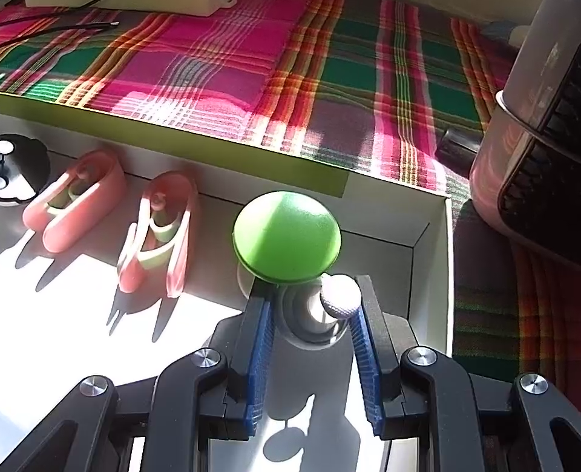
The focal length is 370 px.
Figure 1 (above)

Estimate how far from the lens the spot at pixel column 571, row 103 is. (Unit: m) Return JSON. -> {"answer_m": 0.097}
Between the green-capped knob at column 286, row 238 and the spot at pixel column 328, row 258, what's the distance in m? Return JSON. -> {"answer_m": 0.014}
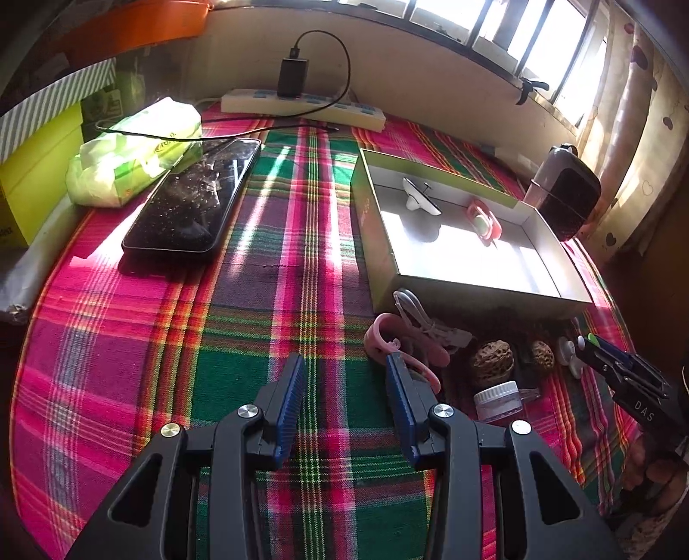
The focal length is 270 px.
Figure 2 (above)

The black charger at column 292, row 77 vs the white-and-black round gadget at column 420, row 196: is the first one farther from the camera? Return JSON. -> {"answer": true}
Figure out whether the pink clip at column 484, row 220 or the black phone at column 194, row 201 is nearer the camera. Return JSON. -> {"answer": "black phone"}
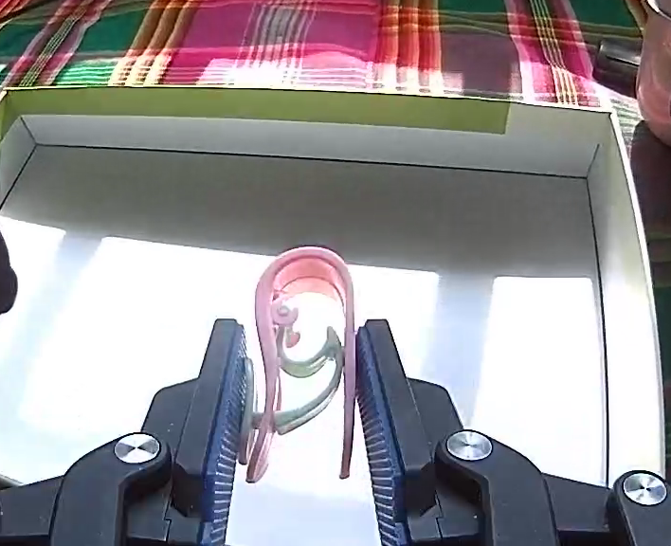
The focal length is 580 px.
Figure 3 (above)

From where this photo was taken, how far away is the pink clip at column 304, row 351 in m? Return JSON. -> {"answer_m": 0.116}
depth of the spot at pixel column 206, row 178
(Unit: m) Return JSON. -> {"answer_m": 0.220}
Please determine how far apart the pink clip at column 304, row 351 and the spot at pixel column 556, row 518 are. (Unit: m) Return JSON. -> {"answer_m": 0.060}
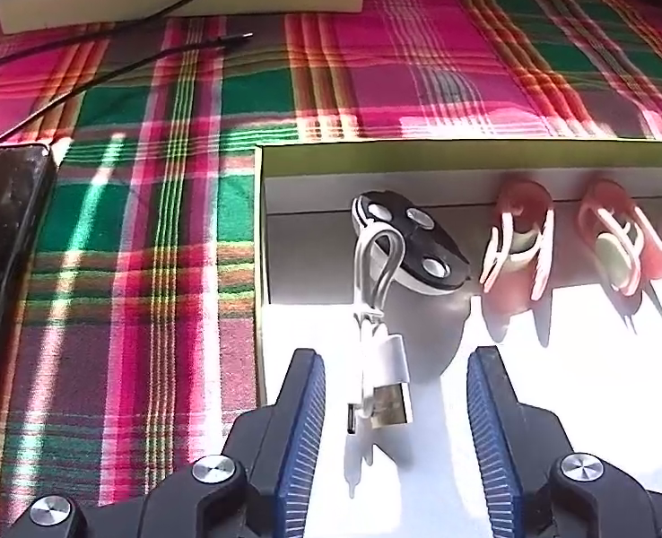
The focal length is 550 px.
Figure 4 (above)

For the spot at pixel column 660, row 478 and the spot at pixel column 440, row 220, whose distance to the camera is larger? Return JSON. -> {"answer": "spot at pixel column 440, row 220"}
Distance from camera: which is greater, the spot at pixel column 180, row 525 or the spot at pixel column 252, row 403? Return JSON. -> {"answer": "spot at pixel column 252, row 403"}
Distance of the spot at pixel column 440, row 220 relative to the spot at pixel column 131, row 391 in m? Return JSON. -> {"answer_m": 0.131}
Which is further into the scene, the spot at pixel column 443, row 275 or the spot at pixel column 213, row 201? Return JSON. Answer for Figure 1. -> {"answer": "spot at pixel column 213, row 201"}
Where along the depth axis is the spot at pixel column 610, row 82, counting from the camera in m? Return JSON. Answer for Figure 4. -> {"answer_m": 0.300}
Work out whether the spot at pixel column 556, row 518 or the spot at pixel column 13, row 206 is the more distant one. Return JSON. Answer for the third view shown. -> {"answer": "spot at pixel column 13, row 206"}
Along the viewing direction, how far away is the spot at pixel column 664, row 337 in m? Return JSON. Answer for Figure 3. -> {"answer_m": 0.175}
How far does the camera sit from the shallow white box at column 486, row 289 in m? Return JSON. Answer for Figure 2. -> {"answer_m": 0.145}
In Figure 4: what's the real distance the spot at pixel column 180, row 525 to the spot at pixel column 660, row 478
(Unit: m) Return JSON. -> {"answer_m": 0.155}
